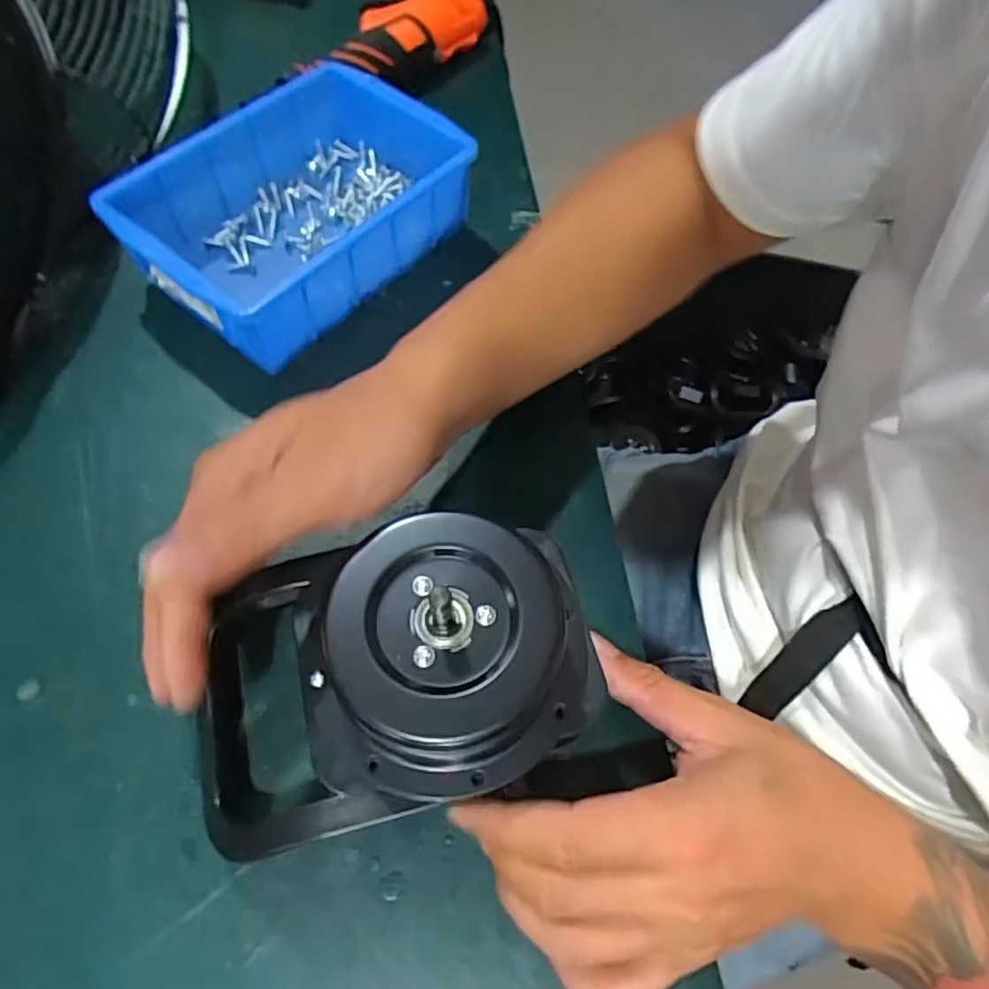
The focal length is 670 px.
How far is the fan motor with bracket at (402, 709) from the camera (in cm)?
26.2
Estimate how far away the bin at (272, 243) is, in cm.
42.8
